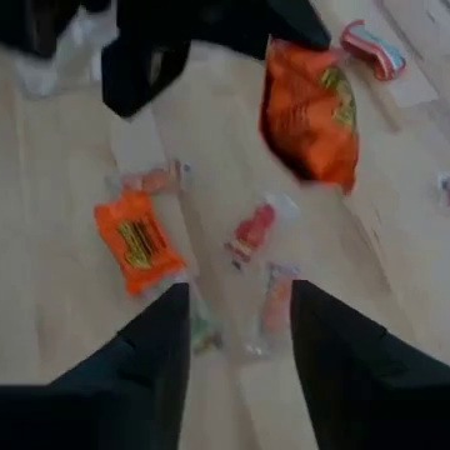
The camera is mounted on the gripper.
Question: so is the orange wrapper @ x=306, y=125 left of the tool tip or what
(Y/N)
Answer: N

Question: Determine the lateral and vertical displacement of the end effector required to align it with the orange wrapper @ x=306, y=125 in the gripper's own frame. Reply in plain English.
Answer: Aligning the claw with the orange wrapper @ x=306, y=125 in the gripper's frame takes 3.0cm to the right and 3.8cm up.

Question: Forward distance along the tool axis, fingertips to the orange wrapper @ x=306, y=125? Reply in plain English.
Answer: Projected onto the approach axis, the distance from the fingertips to the orange wrapper @ x=306, y=125 comes to 5.6cm.

